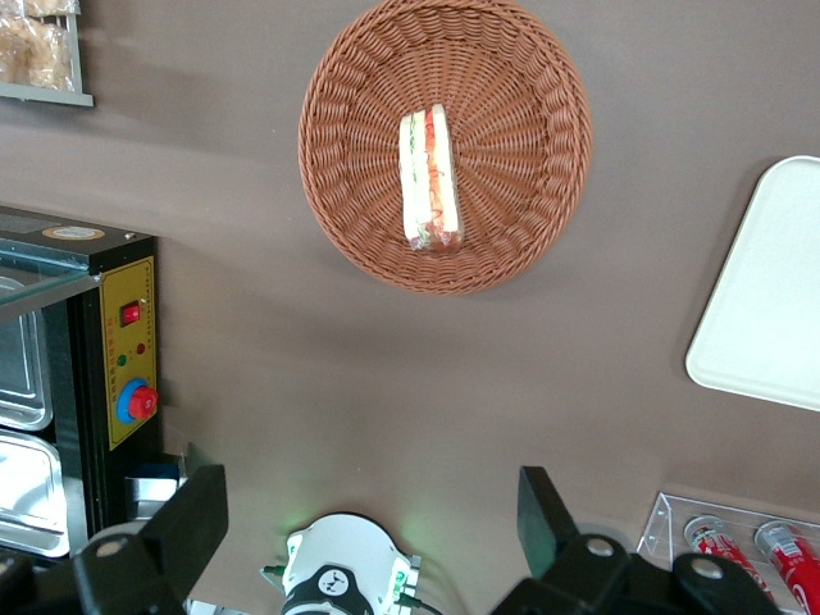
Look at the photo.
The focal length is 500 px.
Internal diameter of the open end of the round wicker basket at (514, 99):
27 centimetres
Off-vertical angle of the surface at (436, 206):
54 degrees
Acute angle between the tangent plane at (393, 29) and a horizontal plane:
60 degrees
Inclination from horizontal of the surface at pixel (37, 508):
3 degrees
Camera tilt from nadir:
20 degrees
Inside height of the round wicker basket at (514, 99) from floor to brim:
5 centimetres
